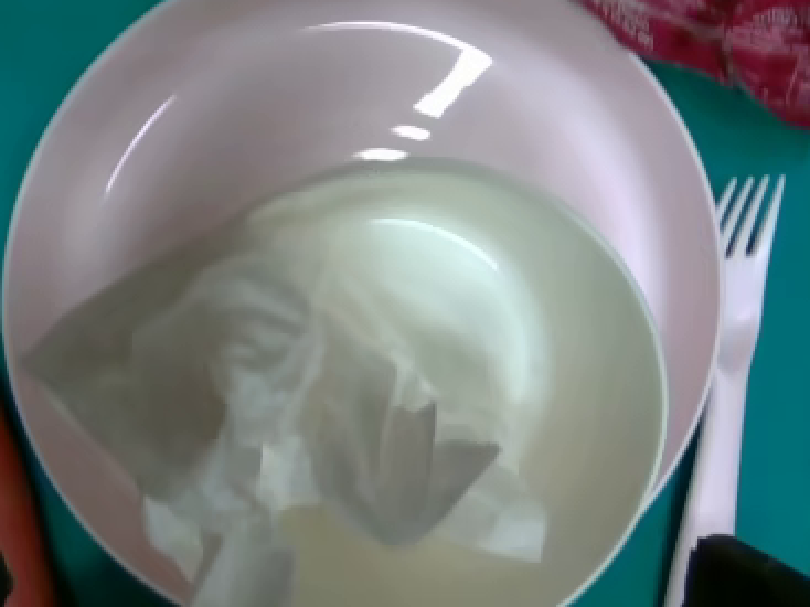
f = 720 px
Is the right half of the image free of the white plastic fork @ (709, 513)?
No
From the camera's view, is it false that the white plastic fork @ (709, 513) is to the left of the gripper?
Yes
